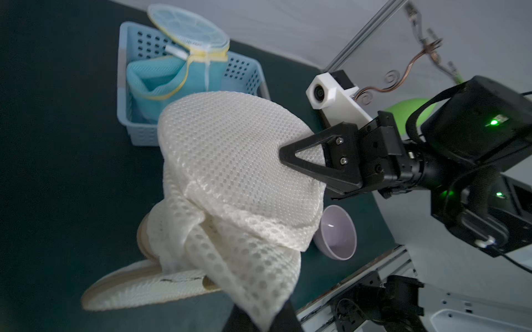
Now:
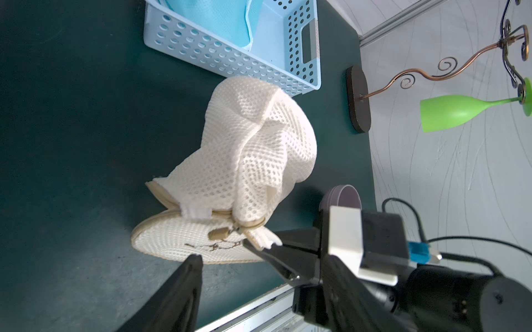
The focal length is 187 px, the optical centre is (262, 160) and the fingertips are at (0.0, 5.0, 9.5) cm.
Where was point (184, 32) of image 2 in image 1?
[155, 131]
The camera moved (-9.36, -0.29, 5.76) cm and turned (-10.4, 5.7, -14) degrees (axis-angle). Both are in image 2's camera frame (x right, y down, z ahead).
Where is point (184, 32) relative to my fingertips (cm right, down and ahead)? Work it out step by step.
In image 1: (155, 131)
Lens distortion: small
With the camera's turn undone = (155, 131) rotated by (10.4, -5.7, 14) degrees = (137, 60)
Disparity in x = 137 − 184 = -47 px
Pixels from centre = 137 − 262 = -125 px
Depth = (focal length × move right − pixels from centre × move ahead) ÷ disparity = (187 × (-9.36) − (-125) × 5.76) ÷ (-47) = (-1750.32 − (-720)) ÷ (-47) = -1030.32 ÷ (-47) = 21.9 cm
Right of the camera ≈ -9.1 cm
Down from the camera ≈ -14.1 cm
Offset = (right, down, depth) − fingertips = (-9.1, -14.1, 21.9) − (0.0, 5.0, 9.5) = (-9.1, -19.1, 12.4) cm
Between the fingers? no
